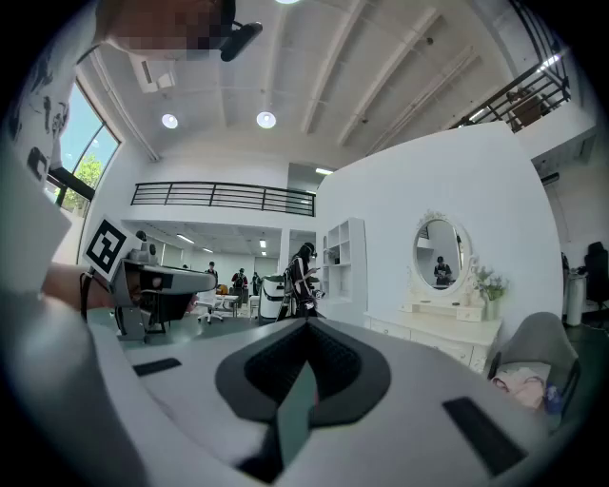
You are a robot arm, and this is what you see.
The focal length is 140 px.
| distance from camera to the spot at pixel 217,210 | 11.6 ft. |
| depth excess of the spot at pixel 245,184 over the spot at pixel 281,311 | 6.5 ft. |
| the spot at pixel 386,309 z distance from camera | 4.7 ft. |
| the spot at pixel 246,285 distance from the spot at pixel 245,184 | 12.5 ft. |
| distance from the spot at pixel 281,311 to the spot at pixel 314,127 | 19.5 ft. |
